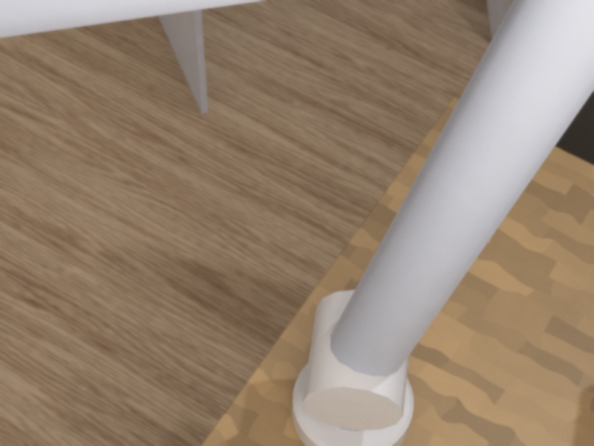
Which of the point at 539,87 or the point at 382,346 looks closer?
the point at 539,87

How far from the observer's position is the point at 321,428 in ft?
3.882

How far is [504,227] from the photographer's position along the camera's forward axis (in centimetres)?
135.4

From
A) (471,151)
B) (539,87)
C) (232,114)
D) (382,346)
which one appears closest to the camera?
(539,87)

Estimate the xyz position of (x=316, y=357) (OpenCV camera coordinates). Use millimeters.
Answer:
(18, 122, 1106)

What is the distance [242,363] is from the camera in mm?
2277

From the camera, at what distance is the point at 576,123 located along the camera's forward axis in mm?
1698

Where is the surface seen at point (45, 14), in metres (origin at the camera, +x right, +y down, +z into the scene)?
(-0.146, -0.121, 0.710)

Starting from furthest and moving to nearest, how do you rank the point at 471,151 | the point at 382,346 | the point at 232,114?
1. the point at 232,114
2. the point at 382,346
3. the point at 471,151

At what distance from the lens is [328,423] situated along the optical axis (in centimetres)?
113.8

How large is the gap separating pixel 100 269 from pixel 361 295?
144.5cm

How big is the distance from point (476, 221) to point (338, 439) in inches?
15.65

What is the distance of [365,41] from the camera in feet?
8.891

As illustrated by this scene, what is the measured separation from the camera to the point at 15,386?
224.4 cm

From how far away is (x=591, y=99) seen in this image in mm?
1647

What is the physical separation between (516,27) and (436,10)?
6.871ft

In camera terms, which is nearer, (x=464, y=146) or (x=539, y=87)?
(x=539, y=87)

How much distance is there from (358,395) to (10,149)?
5.311 ft

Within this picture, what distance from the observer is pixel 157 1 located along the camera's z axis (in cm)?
69.2

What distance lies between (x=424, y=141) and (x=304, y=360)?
1.033 feet

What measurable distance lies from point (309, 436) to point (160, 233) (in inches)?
50.91

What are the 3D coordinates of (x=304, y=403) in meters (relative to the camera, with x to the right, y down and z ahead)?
(0.007, 0.164, 1.108)
